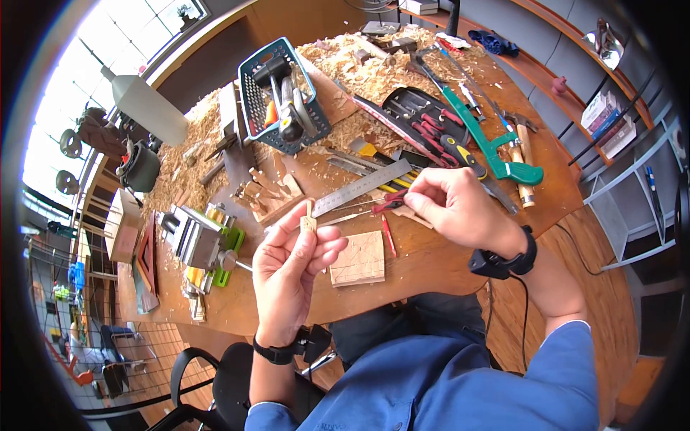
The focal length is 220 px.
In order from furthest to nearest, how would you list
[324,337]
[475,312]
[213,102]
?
1. [213,102]
2. [475,312]
3. [324,337]

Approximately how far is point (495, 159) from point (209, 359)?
3.271 feet

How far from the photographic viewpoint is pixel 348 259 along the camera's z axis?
36.4 cm

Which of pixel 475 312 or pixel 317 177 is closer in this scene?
pixel 317 177

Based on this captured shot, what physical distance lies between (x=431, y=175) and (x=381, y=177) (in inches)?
5.77

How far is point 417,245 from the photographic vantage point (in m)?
0.365

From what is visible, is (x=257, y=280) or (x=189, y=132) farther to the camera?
(x=189, y=132)

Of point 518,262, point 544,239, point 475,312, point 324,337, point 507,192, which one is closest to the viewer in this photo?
point 518,262

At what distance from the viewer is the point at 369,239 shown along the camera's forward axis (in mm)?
366

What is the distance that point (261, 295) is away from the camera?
0.693ft

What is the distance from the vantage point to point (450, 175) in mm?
216

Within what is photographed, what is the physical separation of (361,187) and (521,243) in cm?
26.9

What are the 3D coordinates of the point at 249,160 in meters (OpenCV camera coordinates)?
(-0.232, -0.134, 0.421)

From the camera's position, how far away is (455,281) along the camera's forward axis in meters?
0.340

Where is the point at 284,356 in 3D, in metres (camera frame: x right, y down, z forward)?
(-0.094, 0.174, 0.236)

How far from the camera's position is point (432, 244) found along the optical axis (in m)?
0.362

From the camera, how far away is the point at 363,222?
1.270 feet

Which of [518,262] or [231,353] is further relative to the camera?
[231,353]

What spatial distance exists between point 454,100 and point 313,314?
521mm

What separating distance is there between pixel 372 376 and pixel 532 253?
28.9 cm

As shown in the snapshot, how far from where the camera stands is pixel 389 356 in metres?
0.329

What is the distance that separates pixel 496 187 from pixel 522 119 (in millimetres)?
240

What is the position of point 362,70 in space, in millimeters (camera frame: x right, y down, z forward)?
(14, -391, 470)
